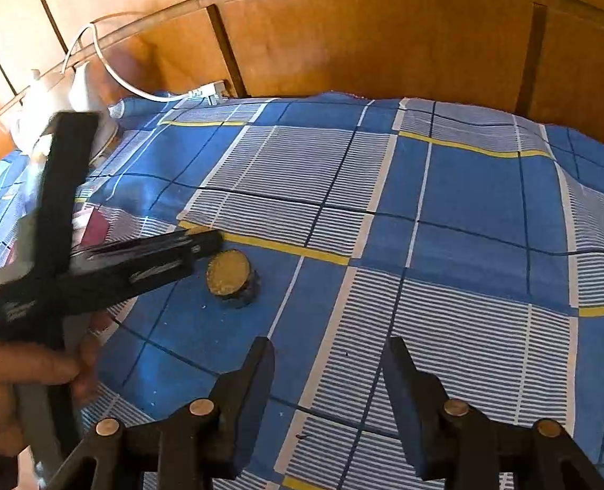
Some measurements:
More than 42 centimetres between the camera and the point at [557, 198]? no
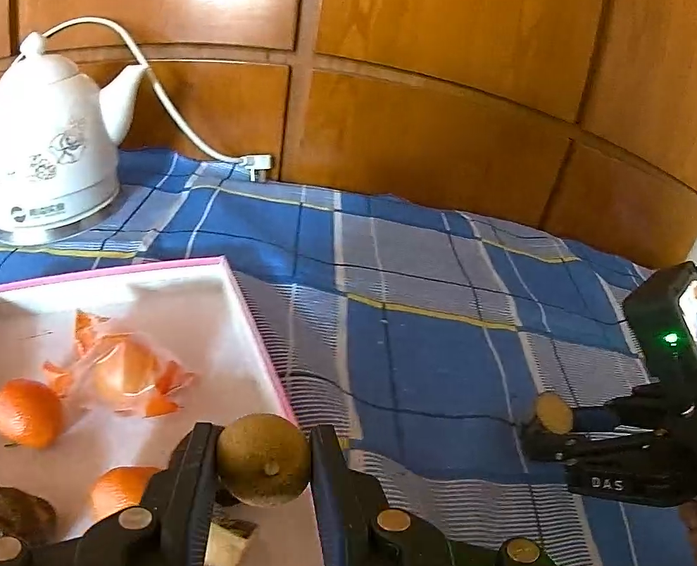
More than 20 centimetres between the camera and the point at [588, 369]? yes
